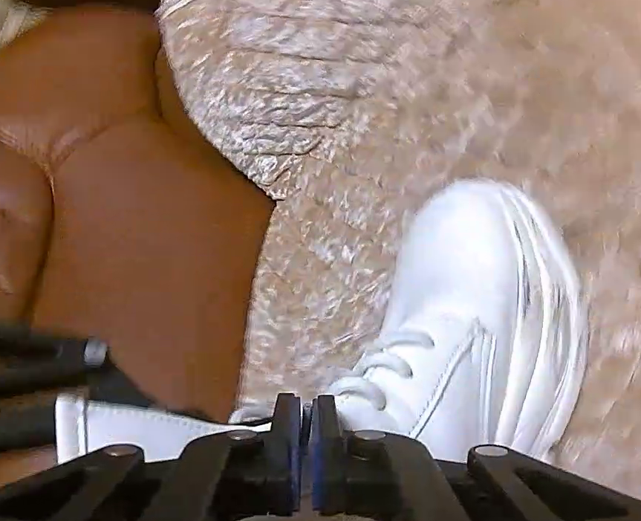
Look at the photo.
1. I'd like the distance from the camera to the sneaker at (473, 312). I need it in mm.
approx. 240 mm
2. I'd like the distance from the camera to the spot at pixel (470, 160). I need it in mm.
approx. 392 mm
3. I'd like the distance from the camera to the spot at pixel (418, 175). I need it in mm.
approx. 447 mm
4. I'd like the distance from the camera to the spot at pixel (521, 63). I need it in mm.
approx. 378 mm
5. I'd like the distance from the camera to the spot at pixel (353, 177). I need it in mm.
approx. 544 mm
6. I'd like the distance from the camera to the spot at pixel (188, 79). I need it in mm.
approx. 704 mm
